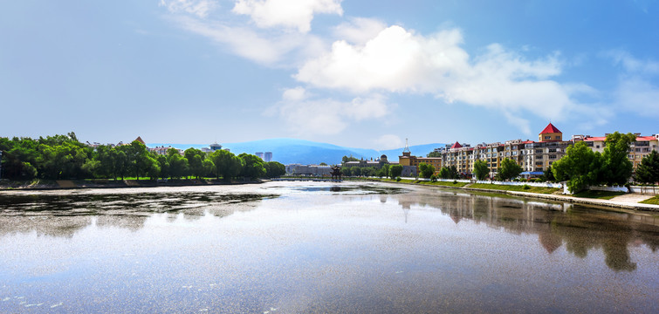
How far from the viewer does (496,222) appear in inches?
1182

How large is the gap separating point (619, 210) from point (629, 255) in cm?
3098

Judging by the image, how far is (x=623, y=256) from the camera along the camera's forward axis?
58.8 feet

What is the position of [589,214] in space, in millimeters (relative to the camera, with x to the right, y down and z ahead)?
(29359, 6453, 37625)

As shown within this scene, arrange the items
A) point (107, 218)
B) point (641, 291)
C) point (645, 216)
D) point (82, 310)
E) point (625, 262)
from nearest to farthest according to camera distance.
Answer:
point (82, 310)
point (641, 291)
point (625, 262)
point (107, 218)
point (645, 216)

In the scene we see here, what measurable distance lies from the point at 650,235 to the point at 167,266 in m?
33.2

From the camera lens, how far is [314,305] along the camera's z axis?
10727 millimetres

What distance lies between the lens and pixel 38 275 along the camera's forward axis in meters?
13.8

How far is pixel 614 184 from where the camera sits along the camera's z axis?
5706 centimetres

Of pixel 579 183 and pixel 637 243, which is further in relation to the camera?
pixel 579 183

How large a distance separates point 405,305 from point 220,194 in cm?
6228

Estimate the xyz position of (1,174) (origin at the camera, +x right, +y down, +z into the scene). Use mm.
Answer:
(-78642, 4078, 79875)

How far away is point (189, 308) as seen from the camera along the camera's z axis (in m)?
10.5

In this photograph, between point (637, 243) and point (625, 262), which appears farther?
point (637, 243)

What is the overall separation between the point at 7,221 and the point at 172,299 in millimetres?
27354

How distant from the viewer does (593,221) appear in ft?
104

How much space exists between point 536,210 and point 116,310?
44440mm

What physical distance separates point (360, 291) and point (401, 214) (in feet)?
82.9

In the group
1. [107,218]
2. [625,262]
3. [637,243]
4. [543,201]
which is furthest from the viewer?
[543,201]

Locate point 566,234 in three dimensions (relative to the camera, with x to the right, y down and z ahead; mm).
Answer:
(17483, 5688, 24547)

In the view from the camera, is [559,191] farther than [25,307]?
Yes

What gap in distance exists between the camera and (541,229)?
2641cm

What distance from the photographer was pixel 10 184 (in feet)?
249
